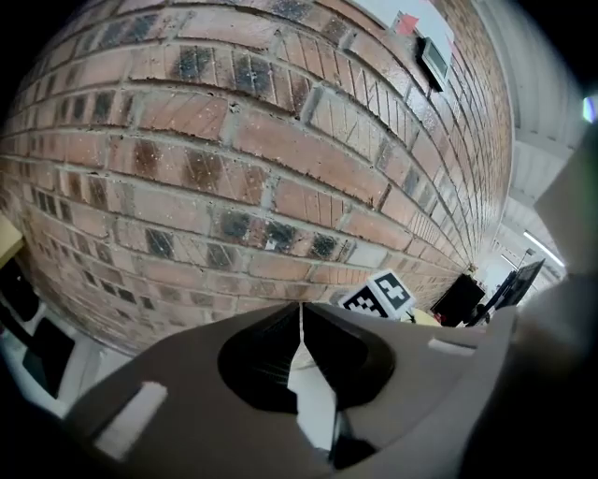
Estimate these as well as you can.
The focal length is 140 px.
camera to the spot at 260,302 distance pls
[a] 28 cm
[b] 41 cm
[a] 28 cm

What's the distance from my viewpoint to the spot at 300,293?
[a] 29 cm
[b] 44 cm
[a] 29 cm

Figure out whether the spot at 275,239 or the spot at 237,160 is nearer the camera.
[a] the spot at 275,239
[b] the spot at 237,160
[b] the spot at 237,160

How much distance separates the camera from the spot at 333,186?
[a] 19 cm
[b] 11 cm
[a] 19 cm

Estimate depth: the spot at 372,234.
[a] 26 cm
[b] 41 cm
[a] 26 cm

